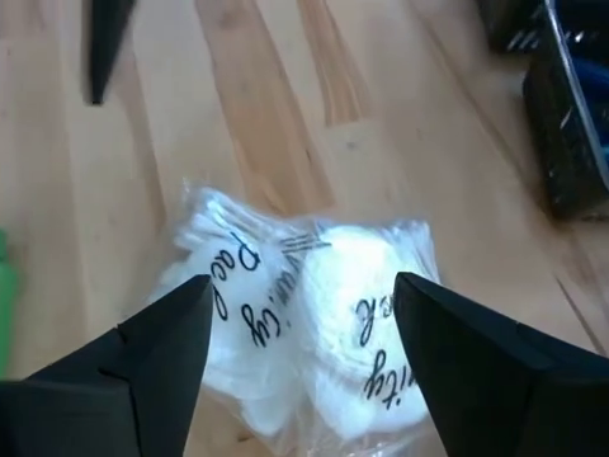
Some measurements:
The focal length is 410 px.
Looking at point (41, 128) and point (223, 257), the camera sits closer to point (223, 257).
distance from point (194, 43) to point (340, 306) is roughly 19.8 cm
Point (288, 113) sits 23.9 cm from the camera.
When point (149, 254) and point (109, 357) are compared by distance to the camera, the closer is point (109, 357).
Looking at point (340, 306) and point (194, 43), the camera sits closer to point (340, 306).
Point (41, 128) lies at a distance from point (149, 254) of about 10.7 cm.
